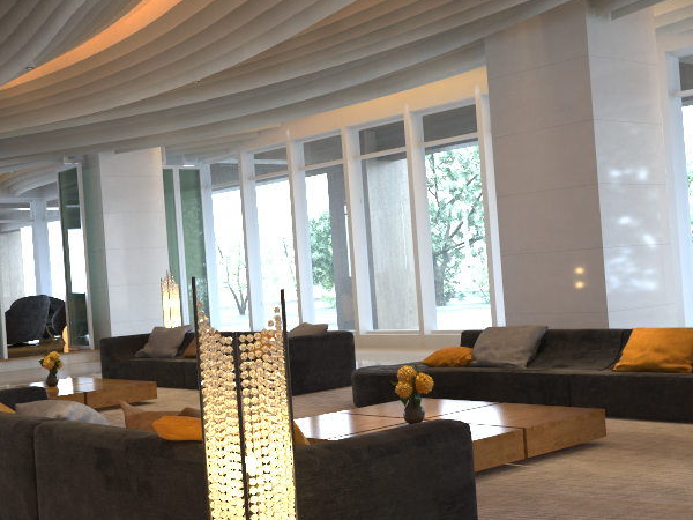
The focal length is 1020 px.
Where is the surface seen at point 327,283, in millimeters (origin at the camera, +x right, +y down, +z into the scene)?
(-323, 394, 17039)

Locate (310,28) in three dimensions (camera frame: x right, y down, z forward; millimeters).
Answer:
(-400, -2517, 11150)

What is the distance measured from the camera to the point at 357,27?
1087 cm

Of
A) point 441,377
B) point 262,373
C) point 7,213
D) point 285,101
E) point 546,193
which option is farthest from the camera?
point 7,213

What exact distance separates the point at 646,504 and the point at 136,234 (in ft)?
45.2

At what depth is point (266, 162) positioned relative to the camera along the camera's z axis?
18096 mm

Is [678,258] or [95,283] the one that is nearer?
[678,258]

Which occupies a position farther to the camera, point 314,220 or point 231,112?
point 314,220

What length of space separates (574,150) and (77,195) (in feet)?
32.2

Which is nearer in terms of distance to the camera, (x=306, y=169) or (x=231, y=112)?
(x=231, y=112)

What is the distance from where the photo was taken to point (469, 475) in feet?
12.8

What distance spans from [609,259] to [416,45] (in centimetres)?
330

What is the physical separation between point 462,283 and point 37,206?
13204mm

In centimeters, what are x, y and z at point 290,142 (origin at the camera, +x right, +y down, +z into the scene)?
(-95, -198, 1727)

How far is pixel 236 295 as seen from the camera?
62.0 ft

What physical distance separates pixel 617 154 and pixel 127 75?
571cm

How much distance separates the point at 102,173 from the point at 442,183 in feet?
19.4

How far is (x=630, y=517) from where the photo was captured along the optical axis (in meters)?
4.60

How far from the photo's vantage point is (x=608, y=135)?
33.7ft

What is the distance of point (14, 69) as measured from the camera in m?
10.6

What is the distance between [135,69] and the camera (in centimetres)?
1200

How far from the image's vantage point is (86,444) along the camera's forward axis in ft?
14.1

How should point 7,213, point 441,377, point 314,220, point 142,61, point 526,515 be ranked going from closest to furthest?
point 526,515 → point 441,377 → point 142,61 → point 314,220 → point 7,213
